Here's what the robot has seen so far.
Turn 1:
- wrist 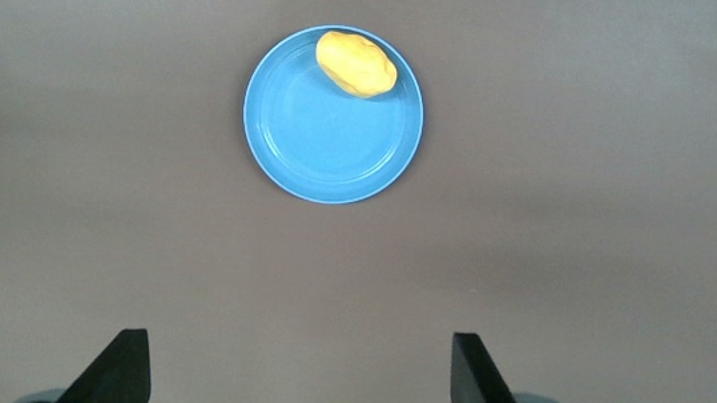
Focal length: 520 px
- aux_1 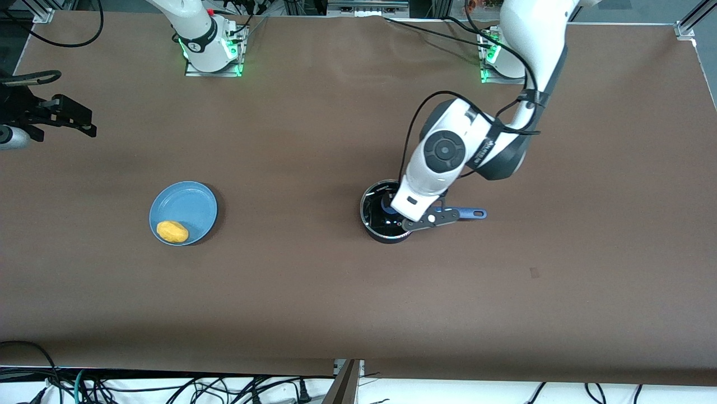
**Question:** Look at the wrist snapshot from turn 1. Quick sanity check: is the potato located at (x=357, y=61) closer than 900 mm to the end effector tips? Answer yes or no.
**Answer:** Yes.

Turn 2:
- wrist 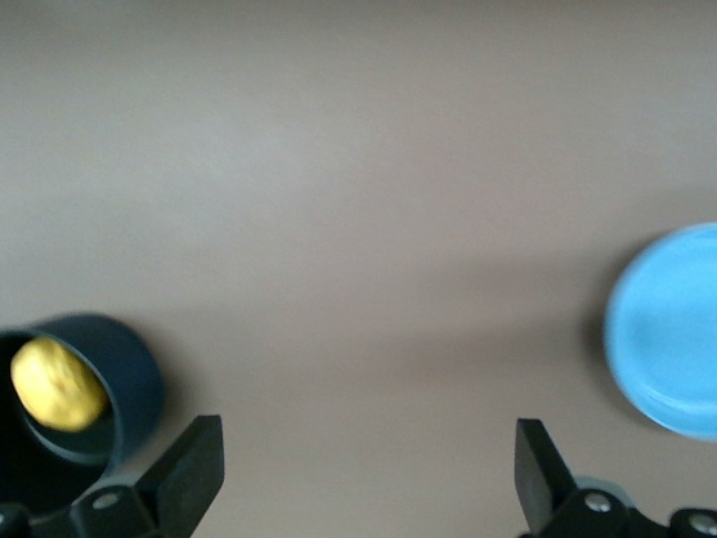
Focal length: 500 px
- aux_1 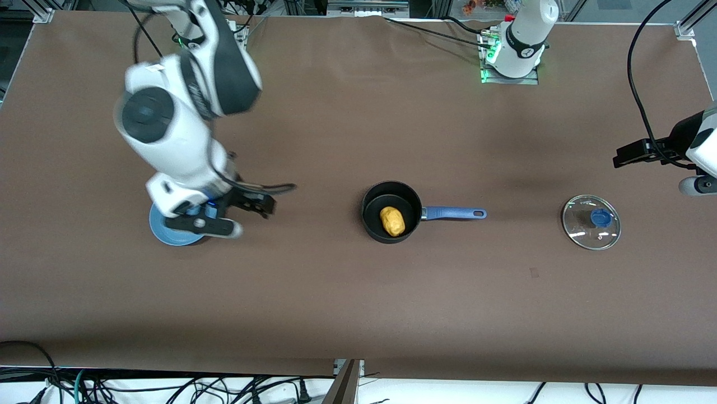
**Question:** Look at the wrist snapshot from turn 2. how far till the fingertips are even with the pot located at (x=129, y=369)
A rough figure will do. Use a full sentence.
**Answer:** The approach-axis offset between the TCP and the pot located at (x=129, y=369) is 280 mm.

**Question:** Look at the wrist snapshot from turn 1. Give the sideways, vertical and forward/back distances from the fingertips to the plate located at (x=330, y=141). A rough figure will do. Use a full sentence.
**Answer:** To land the fingertips on the plate located at (x=330, y=141), translate the gripper 4 mm right, 26 mm up and 439 mm forward.

